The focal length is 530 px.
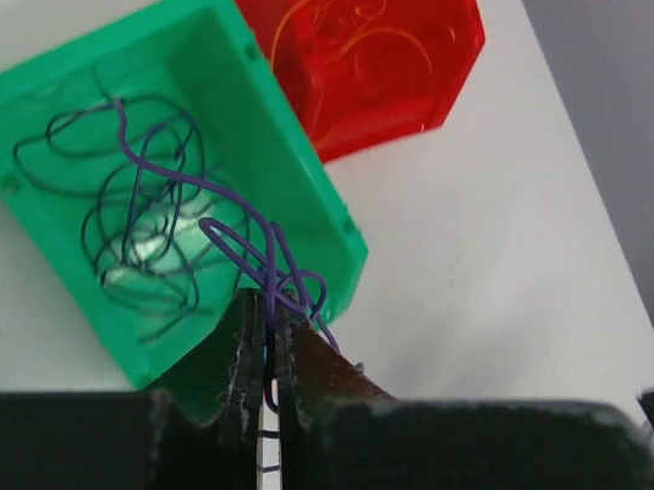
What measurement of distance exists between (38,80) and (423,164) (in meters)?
0.260

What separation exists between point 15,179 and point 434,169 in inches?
10.93

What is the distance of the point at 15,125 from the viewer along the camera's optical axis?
19.5cm

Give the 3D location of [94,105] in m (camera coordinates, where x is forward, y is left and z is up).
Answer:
(0.245, 0.112, 0.067)

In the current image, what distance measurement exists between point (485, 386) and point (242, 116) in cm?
27.9

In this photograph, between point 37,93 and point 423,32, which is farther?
point 423,32

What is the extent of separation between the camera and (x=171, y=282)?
27.4cm

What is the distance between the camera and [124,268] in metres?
0.260

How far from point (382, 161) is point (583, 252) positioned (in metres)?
0.225

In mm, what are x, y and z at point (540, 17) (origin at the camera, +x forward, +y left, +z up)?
(472, -184, 197)

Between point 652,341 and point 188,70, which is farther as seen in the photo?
point 652,341

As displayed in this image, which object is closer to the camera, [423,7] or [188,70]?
[188,70]

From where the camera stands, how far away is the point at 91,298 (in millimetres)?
182

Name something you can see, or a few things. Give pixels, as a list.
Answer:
- purple cable (273, 268)

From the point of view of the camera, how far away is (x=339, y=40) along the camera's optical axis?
32.3cm

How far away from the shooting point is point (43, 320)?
244 millimetres

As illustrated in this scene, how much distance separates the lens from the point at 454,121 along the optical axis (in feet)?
1.272

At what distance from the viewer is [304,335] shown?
4.18 inches
